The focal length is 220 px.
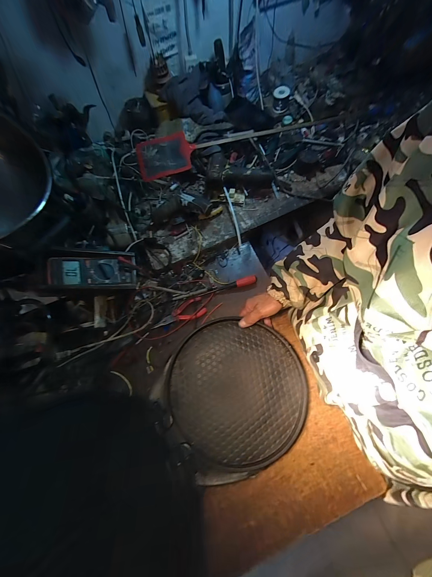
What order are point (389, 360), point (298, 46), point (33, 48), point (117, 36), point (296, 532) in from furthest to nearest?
point (298, 46)
point (117, 36)
point (33, 48)
point (296, 532)
point (389, 360)

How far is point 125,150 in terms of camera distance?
0.75 m

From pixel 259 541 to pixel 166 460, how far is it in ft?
0.77

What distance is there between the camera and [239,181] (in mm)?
659

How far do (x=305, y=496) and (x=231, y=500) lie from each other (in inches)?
5.85

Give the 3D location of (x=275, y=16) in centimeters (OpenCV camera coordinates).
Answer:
(20.1, -91.6, 75.0)

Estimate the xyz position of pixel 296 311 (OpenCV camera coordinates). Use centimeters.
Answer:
(18.4, 5.3, 50.7)

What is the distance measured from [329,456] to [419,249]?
0.48 m

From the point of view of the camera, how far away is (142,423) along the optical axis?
1.408ft

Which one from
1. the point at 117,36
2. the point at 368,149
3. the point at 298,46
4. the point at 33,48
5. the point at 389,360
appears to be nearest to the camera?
the point at 389,360

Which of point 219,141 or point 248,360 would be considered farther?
point 219,141

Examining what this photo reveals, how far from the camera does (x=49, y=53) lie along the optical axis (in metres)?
0.53

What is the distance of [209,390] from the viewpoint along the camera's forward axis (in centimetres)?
48.6

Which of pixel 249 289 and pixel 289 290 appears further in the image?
pixel 249 289

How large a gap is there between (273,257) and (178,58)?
39.96 inches

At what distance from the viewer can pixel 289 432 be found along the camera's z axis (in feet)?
1.48

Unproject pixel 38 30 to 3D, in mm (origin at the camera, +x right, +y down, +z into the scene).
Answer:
(-390, -565, 487)

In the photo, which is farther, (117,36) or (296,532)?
(117,36)

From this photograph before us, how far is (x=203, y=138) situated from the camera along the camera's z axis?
28.07 inches

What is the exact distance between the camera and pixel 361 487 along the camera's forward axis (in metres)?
0.45

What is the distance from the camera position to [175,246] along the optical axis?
2.069 ft

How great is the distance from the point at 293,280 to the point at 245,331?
168 millimetres

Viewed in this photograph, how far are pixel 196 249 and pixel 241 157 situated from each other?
365 millimetres
